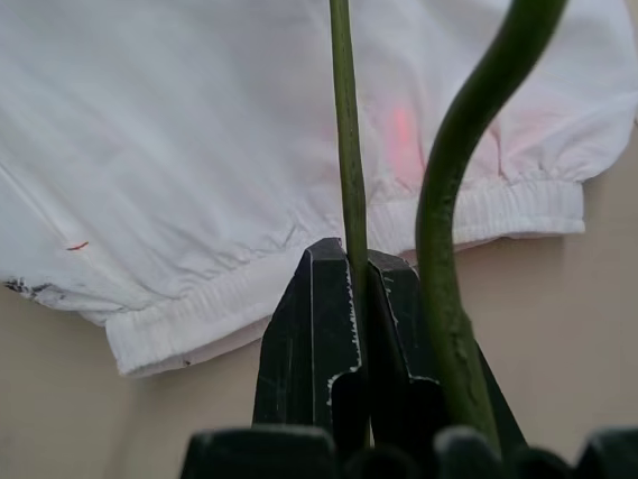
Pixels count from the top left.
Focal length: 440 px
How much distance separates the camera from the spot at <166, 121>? About 22.3 cm
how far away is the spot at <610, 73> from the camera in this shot About 26.3 cm
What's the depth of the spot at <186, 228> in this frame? About 20.6 cm
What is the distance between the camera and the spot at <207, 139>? About 22.2 cm
